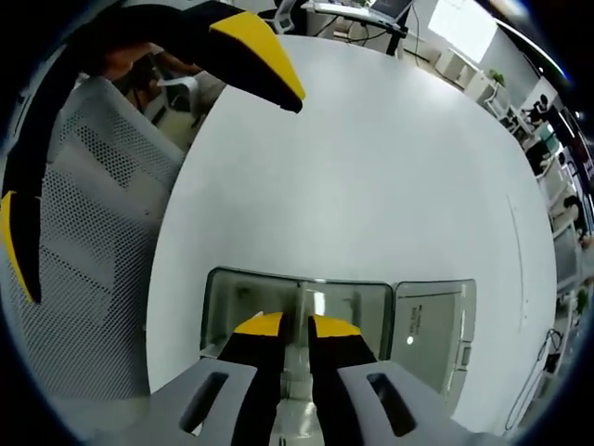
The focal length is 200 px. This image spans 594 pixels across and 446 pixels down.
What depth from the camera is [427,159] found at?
8.45 inches

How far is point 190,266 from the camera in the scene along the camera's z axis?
15.0 centimetres

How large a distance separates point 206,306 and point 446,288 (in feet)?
0.61

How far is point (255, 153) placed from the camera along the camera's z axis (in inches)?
7.57

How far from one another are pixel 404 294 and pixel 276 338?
0.10 metres

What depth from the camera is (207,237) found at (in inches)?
6.28

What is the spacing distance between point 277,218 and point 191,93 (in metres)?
0.81

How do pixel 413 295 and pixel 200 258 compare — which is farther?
pixel 200 258

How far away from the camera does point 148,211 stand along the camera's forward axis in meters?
0.16

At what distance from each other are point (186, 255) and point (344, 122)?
0.768 feet

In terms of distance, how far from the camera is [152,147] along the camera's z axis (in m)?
0.15

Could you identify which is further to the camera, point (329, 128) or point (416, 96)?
point (416, 96)

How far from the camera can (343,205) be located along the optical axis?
0.18 metres

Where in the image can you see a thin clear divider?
[295, 365]

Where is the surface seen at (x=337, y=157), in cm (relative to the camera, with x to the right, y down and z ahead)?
(4.3, -7.4, 19.8)

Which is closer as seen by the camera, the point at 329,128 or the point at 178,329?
the point at 178,329

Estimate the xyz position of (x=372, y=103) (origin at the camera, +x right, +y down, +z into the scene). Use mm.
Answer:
(116, -191, 244)

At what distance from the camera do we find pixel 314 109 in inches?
8.84
